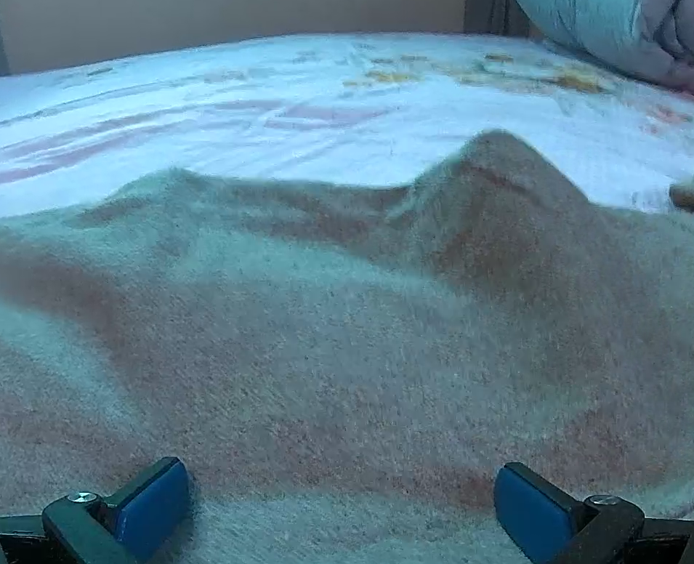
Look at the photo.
> Find the floral sheet and give the pixel.
column 214, row 107
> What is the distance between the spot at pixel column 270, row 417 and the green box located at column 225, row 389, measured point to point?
No green box visible
> Tell me the distance from the viewpoint to the spot at pixel column 120, row 150.
Approx. 41.6 cm
> distance from camera to the spot at pixel column 618, row 547?
Approx. 7.5 cm
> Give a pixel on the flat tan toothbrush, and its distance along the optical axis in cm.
Not in this picture
